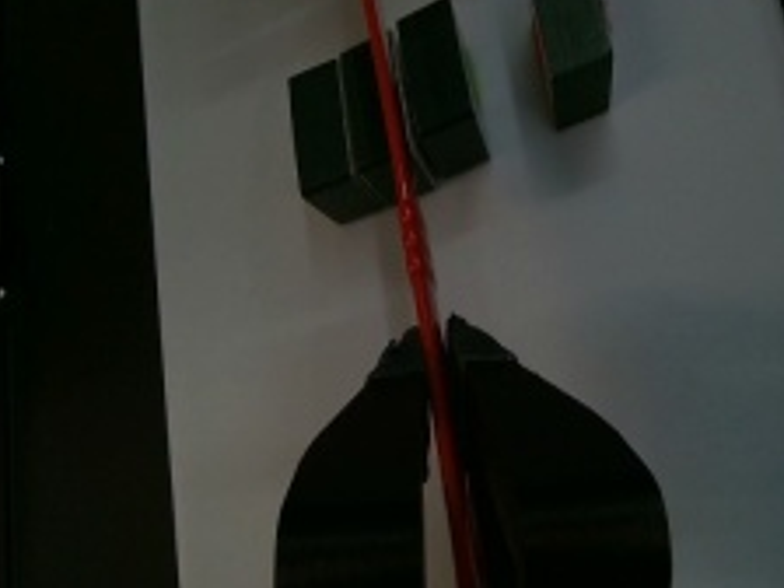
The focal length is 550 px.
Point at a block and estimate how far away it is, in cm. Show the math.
Position in the image: (572, 22)
Edges: (538, 35), (603, 22)
Size in the image = √((603 − 538)² + (35 − 22)²) = 66 px
Real size ≈ 2.1 cm
Distance = focal length × real size / size in the image = 550 × 2.1 / 66 = 17.5 cm
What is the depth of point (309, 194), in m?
0.203
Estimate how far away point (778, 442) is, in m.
0.177
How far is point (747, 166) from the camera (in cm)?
19.1
